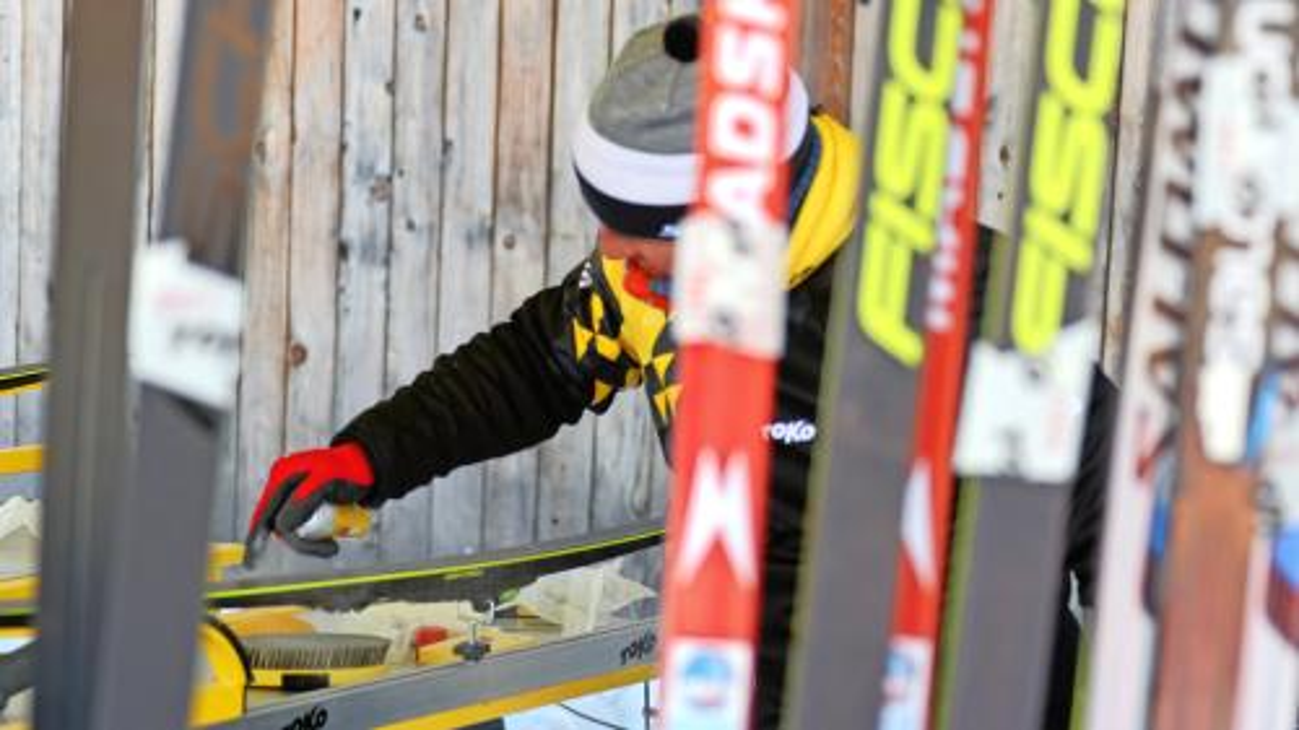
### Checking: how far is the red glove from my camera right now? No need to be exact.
3.3 m

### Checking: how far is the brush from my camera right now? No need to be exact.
3.6 m

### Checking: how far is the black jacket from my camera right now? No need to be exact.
3.3 m

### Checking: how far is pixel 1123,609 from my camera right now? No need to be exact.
2.3 m

